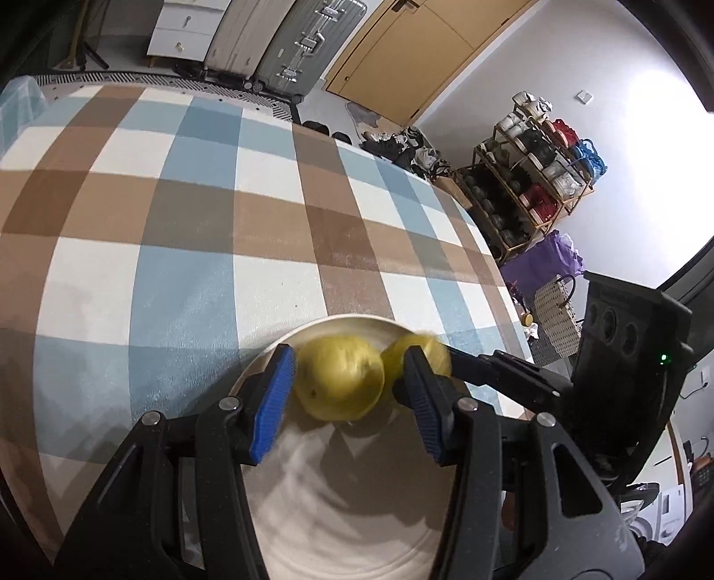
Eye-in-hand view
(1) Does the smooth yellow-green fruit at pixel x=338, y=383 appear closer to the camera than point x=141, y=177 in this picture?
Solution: Yes.
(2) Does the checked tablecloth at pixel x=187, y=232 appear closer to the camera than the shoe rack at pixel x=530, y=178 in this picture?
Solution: Yes.
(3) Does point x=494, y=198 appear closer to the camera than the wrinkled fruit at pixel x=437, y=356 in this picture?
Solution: No.
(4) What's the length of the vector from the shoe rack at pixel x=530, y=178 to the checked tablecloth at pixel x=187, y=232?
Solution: It comes to 172.6 cm.
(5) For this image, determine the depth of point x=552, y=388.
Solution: About 14.4 cm from the camera.
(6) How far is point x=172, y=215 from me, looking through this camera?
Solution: The depth is 15.7 cm.
